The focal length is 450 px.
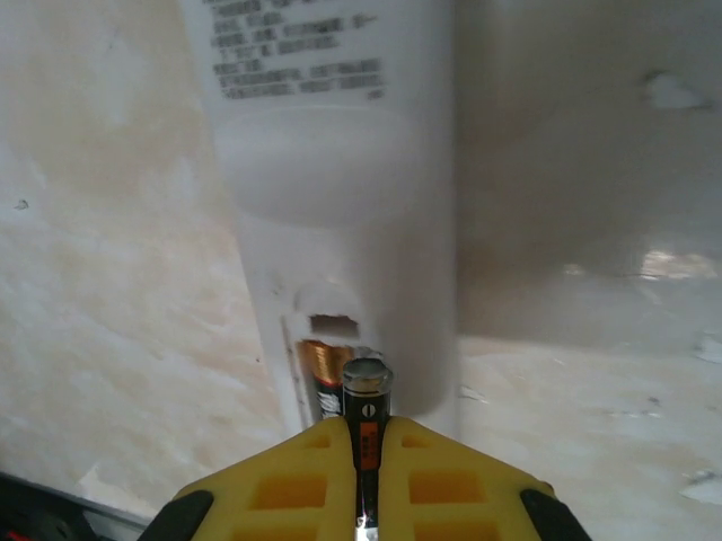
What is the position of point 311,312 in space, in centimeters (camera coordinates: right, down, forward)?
(-1.1, 0.8, 9.8)

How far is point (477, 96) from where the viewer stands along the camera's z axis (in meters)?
0.084

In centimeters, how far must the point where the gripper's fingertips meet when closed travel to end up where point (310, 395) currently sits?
2.5

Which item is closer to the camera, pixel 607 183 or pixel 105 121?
pixel 607 183

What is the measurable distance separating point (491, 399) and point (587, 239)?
0.166 feet

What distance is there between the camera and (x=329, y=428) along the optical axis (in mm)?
84

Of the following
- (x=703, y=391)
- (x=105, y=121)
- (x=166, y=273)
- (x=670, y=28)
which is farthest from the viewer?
(x=166, y=273)

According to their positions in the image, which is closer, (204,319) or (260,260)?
(260,260)

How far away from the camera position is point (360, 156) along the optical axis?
0.078 meters

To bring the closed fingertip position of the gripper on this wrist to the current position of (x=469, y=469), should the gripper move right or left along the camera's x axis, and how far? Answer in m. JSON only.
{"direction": "right", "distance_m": 0.017}

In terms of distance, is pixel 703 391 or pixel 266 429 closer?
pixel 703 391

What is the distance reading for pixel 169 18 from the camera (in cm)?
9.7

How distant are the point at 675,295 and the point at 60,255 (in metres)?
0.179

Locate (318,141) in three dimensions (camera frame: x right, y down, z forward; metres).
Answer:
(-0.008, -0.024, 0.079)

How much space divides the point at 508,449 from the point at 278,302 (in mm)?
78

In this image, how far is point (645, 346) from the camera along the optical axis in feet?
0.318

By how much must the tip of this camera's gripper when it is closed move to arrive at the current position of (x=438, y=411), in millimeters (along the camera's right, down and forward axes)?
(19, -1, 18)

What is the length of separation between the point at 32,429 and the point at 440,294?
245 mm

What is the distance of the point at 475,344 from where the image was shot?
0.112 metres

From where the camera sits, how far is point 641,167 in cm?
8.1

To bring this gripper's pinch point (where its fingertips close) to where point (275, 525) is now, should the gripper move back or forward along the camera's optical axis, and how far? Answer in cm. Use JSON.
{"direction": "back", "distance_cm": 3.5}

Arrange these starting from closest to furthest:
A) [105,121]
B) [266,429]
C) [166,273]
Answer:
[105,121], [166,273], [266,429]

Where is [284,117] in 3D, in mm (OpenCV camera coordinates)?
(-14, -28, 79)

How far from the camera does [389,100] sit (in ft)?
0.236

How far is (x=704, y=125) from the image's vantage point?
7.5 centimetres

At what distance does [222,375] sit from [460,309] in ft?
0.291

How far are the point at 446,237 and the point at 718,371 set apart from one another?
6.5cm
